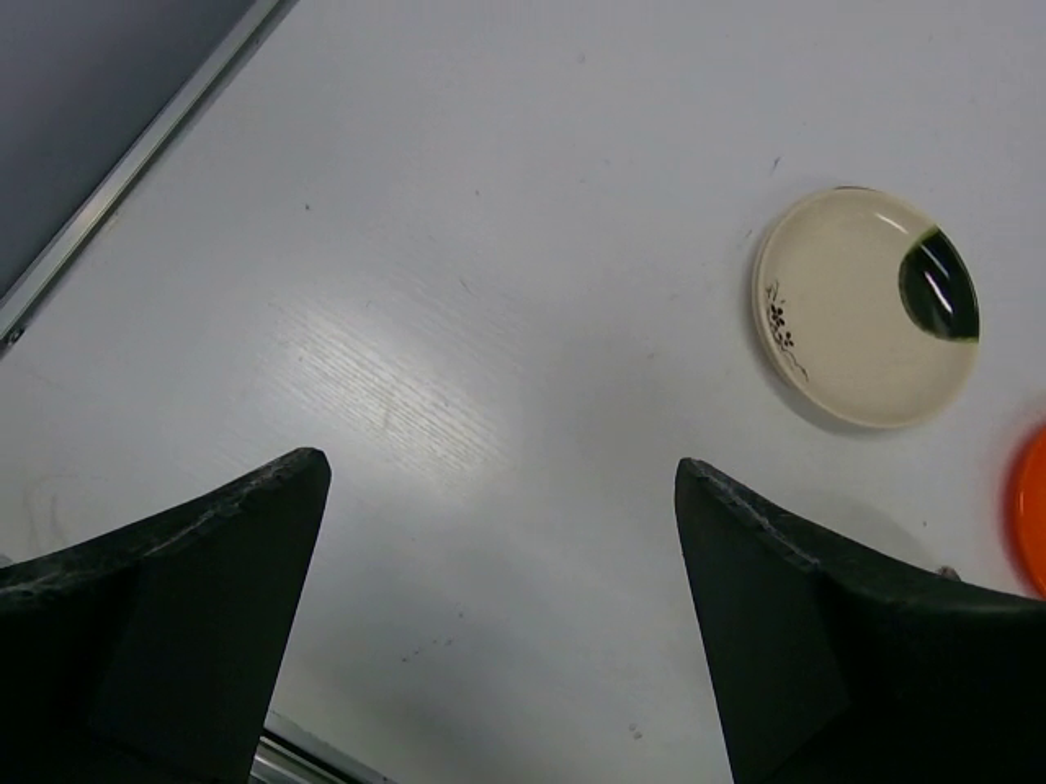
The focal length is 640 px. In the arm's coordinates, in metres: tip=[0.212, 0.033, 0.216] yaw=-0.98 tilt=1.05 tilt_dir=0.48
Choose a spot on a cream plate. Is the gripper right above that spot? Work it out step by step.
Cream plate: pixel (862, 289)
Where the gripper would land: (441, 485)
Error right in the image ≈ 0.259 m
Error up in the image ≈ 0.125 m
Image right, in the arm's axes = (cos(yaw), sin(yaw)) = (cos(-0.98), sin(-0.98)) = (0.557, -0.830)
Image up, in the arm's axes = (-sin(yaw), cos(yaw)) = (0.830, 0.557)
Move = error right × image right + error up × image up = 0.259 × (0.557, -0.830) + 0.125 × (0.830, 0.557) = (0.248, -0.145) m
New position = tip + move = (0.212, 0.033) + (0.248, -0.145) = (0.460, -0.112) m
Length of the move = √(0.248² + (-0.145)²) = 0.287 m
Lined up (within 0.02 m)? 0.287 ≥ 0.02, so no
